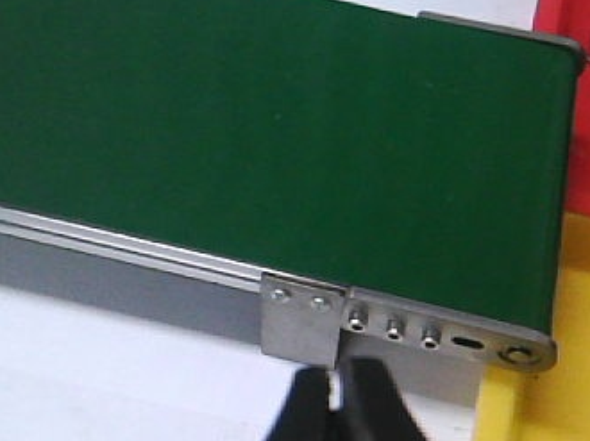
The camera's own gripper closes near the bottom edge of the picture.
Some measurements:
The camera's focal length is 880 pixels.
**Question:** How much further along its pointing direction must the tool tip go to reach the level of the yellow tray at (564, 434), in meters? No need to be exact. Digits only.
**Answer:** 0.22

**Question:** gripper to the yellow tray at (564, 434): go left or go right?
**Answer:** right

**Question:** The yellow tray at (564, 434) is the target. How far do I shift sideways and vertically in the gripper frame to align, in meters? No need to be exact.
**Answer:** right: 0.09, down: 0.16

